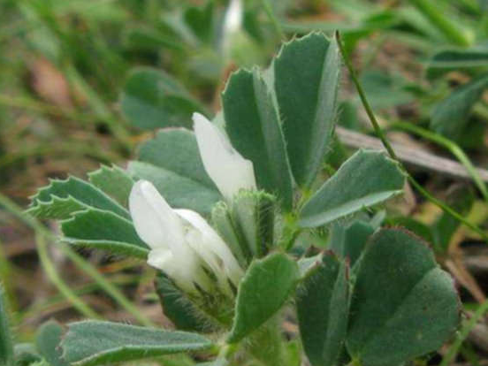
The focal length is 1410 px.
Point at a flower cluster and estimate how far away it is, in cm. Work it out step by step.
Position in the image: (187, 226)
Opposite edges: (179, 285), (214, 125)
Size in pixels = sqrt((214 - 179)^2 + (285 - 125)^2) = 164 px
Physical size ≈ 1.2 cm
Distance from the camera = focal length * physical size / size in pixels = 1410 * 1.2 / 164 = 10.3 cm
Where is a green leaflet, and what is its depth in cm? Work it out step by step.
Position in the image: (306, 100)
Opposite edges: (306, 185), (308, 34)
Size in pixels = sqrt((308 - 306)^2 + (185 - 34)^2) = 151 px
Physical size ≈ 1.1 cm
Distance from the camera = focal length * physical size / size in pixels = 1410 * 1.1 / 151 = 10.3 cm
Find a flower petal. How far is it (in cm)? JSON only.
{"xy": [163, 236], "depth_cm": 10.0}
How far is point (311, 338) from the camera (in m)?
0.11
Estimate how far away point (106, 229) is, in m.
0.10
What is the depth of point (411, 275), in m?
0.10
